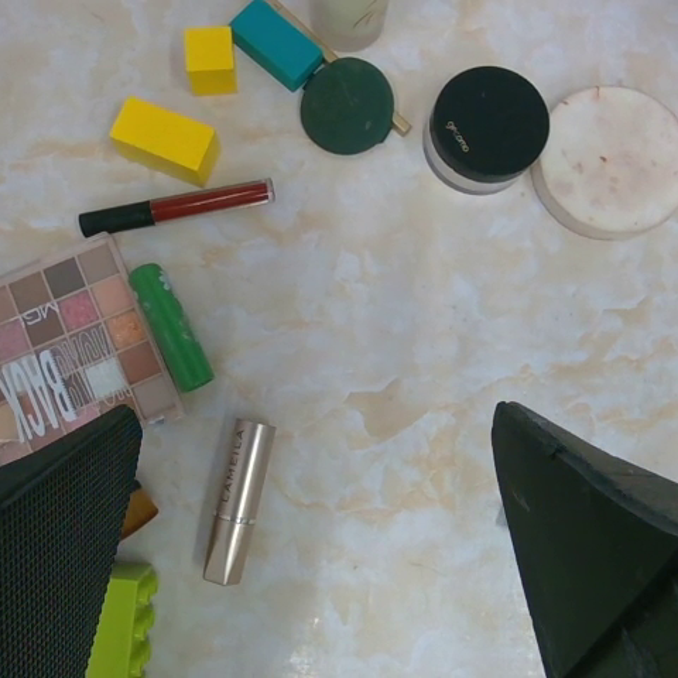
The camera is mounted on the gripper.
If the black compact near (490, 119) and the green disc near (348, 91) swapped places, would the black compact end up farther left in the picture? yes
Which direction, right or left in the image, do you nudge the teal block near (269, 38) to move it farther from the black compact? left
